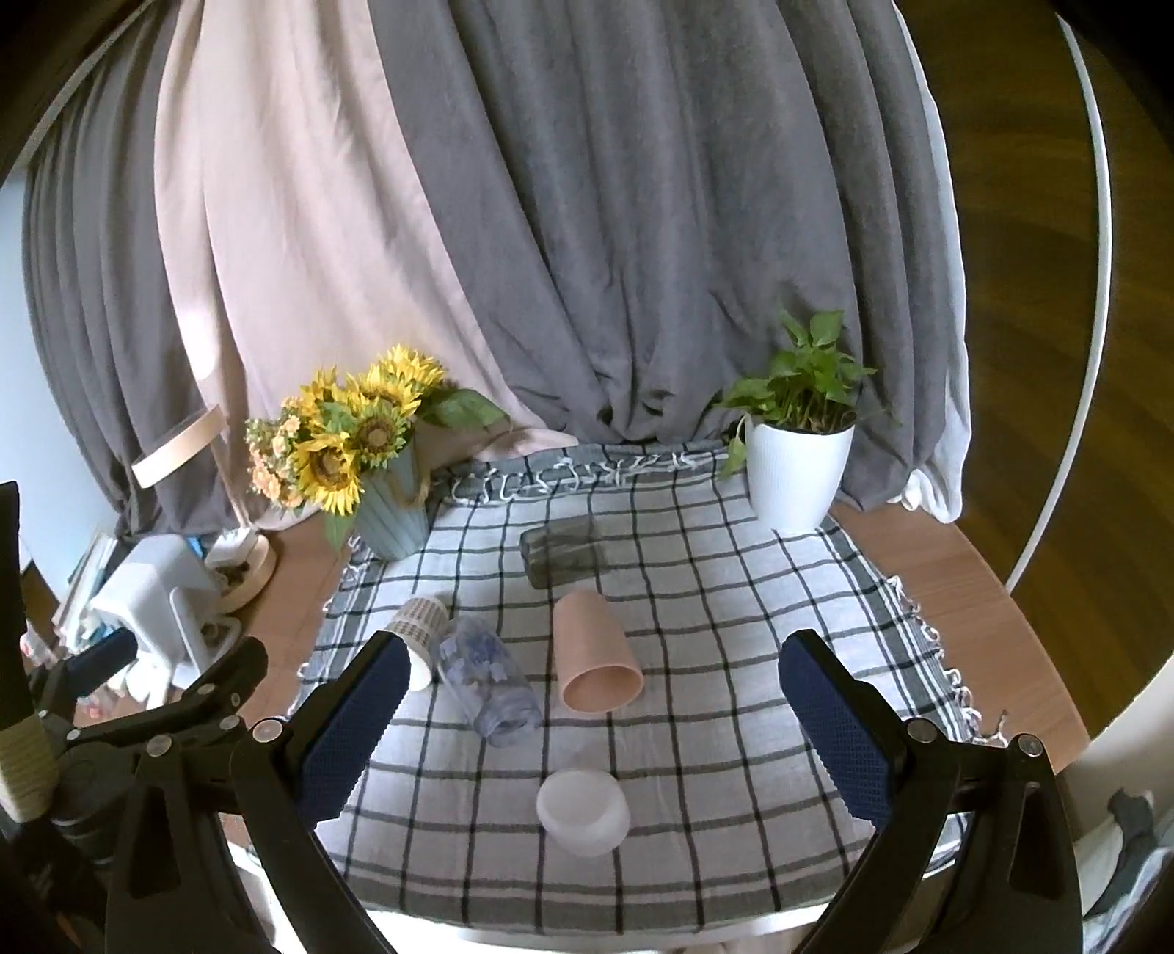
the pink cup at column 596, row 667 grasp width: 0.067 metres
shallower of the white potted plant at column 797, row 422 and the small white cup at column 585, row 813: the small white cup
the checked cloth depth estimate: 0.275 metres
the pink cup at column 596, row 667 camera distance: 0.353 metres
